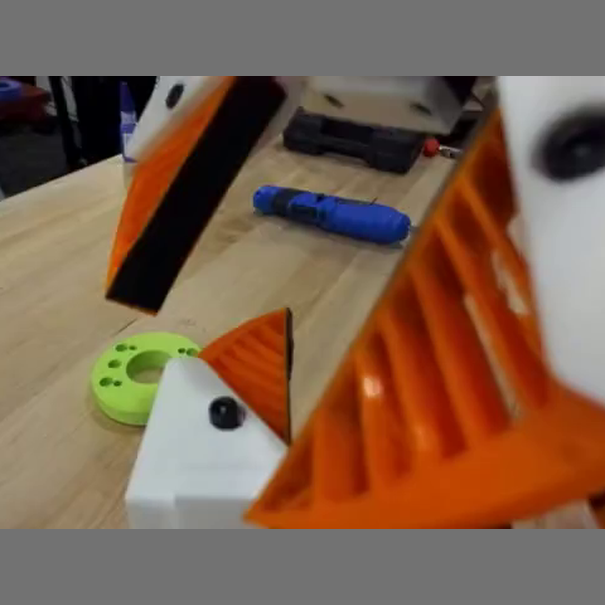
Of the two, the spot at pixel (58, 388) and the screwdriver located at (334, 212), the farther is the screwdriver located at (334, 212).
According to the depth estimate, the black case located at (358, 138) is 31.0 in from the camera.
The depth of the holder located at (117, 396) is 13.2 in.
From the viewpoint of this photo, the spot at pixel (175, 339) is 15.3 in away.
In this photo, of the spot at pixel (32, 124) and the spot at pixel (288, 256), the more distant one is the spot at pixel (32, 124).
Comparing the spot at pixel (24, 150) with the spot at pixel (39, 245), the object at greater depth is the spot at pixel (24, 150).
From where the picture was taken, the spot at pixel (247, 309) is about 18.2 in away.
